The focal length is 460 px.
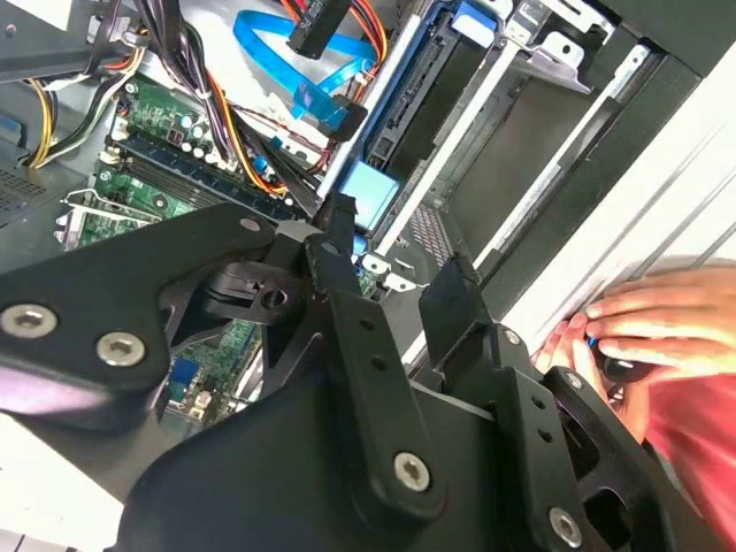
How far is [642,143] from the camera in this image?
0.179 meters

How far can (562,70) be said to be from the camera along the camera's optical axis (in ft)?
0.632

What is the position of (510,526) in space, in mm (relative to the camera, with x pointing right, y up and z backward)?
(22, -38, -68)

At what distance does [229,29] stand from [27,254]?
0.212 meters

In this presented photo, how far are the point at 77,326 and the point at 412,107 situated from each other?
16.4 centimetres

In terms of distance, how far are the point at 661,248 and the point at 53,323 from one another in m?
0.454

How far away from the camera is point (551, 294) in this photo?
1.383 ft

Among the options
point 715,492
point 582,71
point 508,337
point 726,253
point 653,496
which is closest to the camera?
point 653,496

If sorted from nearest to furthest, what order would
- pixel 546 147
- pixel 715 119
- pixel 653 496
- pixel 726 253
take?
1. pixel 653 496
2. pixel 546 147
3. pixel 715 119
4. pixel 726 253

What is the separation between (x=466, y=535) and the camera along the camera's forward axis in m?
0.064

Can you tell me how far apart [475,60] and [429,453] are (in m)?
0.167

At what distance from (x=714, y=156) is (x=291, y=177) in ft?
1.097

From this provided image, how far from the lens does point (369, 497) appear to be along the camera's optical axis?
0.192 feet

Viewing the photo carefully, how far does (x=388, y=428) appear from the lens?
0.067m

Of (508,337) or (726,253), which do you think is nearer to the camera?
(508,337)

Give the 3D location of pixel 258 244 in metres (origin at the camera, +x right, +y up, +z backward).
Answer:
(-0.024, 0.007, -0.101)

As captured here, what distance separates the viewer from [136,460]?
0.197 feet

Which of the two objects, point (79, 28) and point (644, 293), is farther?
point (644, 293)

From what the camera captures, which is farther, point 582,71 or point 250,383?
point 250,383

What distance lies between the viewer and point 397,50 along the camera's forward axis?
0.617 feet

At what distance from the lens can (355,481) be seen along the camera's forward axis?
62 mm

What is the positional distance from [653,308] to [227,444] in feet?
1.340

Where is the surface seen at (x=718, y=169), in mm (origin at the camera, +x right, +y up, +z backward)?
(284, 84, -364)
